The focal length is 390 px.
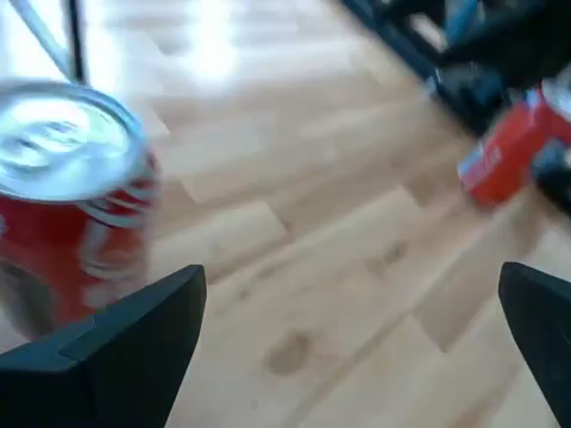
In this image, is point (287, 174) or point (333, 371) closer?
point (333, 371)

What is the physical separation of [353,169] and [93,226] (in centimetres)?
27.4

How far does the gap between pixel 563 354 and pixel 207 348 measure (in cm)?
18.9

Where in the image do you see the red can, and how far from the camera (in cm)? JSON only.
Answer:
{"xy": [54, 202], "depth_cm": 11.9}

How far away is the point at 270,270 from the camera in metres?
0.272

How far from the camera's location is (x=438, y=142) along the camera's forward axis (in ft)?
1.478

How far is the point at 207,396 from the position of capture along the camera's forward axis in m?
0.212

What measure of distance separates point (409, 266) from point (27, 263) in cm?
26.5

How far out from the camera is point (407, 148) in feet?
1.379

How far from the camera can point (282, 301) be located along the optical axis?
0.261 m

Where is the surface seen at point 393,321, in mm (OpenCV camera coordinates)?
(80, 80, 279)

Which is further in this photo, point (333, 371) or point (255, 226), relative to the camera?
point (255, 226)

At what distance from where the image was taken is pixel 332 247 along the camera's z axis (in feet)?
0.989

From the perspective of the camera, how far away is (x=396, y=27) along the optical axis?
0.571m

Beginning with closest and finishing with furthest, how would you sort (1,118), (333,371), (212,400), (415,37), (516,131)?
(1,118) → (212,400) → (333,371) → (516,131) → (415,37)

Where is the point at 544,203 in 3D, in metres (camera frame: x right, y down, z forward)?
(0.321, -0.013, 0.451)

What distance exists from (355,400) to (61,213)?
0.648 ft

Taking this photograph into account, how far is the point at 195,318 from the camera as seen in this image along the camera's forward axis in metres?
0.101
